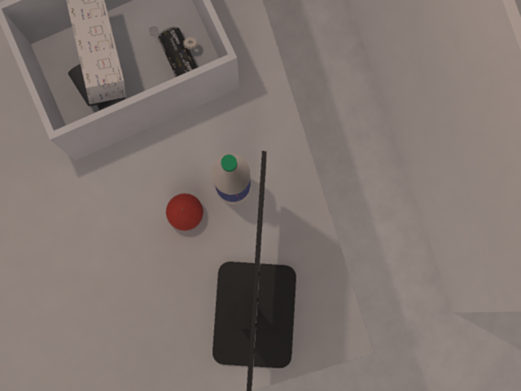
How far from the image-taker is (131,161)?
5.970 feet

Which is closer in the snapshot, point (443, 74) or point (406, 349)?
point (443, 74)

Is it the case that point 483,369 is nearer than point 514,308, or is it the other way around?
point 514,308

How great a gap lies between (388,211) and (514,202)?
2.766 feet

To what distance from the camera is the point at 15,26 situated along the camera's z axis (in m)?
1.738

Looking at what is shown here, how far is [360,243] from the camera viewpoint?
8.112 ft

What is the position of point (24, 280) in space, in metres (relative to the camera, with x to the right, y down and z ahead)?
(-0.511, 0.184, 1.781)

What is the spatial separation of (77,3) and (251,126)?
0.454 meters

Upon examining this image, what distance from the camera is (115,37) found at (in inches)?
73.12

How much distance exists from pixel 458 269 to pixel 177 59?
0.978m

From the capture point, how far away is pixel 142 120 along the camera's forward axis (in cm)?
174.9

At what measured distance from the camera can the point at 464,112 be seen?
5.885 ft

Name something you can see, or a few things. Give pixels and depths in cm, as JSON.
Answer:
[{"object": "box", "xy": [96, 50], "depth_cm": 164.1}, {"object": "bottle", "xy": [231, 178], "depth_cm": 158.2}]

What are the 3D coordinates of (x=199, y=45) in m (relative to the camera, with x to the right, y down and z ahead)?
(-0.139, -0.339, 1.856)

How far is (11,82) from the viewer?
184.4 centimetres

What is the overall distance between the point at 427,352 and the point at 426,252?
0.294 m

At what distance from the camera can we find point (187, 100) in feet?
5.774

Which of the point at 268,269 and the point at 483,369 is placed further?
the point at 483,369
